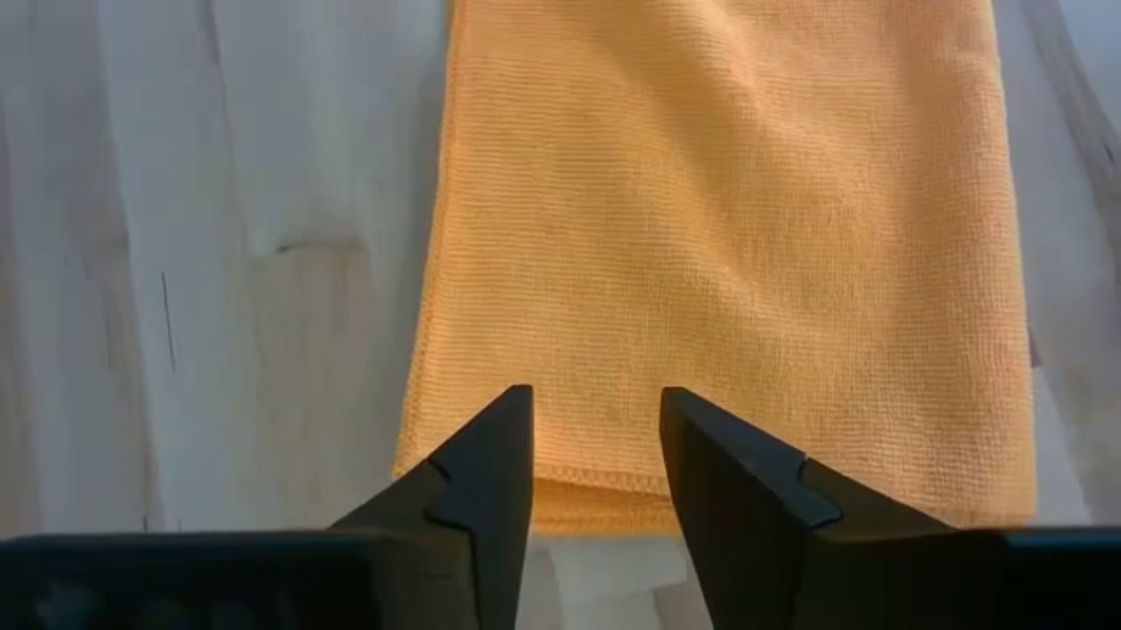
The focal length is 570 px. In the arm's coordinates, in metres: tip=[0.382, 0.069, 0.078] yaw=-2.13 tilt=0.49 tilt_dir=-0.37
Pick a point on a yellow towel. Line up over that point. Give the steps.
Yellow towel: pixel (726, 226)
Going straight down, the gripper lands at: (612, 397)
Error right in the image ≈ 0.039 m
Error up in the image ≈ 0.057 m
Image right, in the arm's axes = (cos(yaw), sin(yaw)) = (cos(-2.13), sin(-2.13)) = (-0.531, -0.848)
Image up, in the arm's axes = (-sin(yaw), cos(yaw)) = (0.848, -0.531)
Move = error right * image right + error up * image up = 0.039 * (-0.531, -0.848) + 0.057 * (0.848, -0.531) = (0.028, -0.063) m
New position = tip + move = (0.382, 0.069) + (0.028, -0.063) = (0.410, 0.006) m
Length of the move = sqrt(0.028^2 + (-0.063)^2) = 0.069 m
Lined up before moving (within 0.02 m)? 0.069 >= 0.02, so no
